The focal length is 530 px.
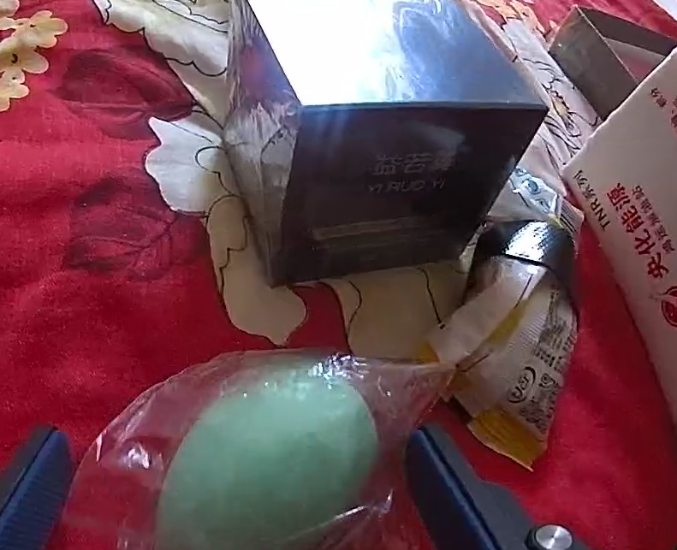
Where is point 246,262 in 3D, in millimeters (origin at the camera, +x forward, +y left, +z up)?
(160, 28, 4)

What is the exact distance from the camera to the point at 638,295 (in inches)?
7.70

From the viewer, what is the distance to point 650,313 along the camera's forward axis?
19.1 cm

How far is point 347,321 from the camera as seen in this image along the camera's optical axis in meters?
0.163

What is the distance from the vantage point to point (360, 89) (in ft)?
0.389

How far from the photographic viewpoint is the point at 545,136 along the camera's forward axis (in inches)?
9.04

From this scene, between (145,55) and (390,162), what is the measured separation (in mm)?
120

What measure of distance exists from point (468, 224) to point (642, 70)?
0.286 m

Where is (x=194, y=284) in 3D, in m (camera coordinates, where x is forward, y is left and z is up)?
(0.148, 0.041, -0.003)

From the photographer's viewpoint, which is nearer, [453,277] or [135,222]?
[135,222]

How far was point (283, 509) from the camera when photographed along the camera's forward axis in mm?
98

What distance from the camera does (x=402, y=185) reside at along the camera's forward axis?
5.58 inches

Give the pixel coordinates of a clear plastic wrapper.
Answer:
(269,468)

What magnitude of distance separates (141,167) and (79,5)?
0.094m

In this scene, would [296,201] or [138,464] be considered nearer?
[138,464]

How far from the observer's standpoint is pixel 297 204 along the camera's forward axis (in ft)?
0.442

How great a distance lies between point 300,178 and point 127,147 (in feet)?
0.245

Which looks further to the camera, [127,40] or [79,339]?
[127,40]

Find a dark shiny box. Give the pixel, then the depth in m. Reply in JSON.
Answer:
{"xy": [376, 121], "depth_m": 0.120}
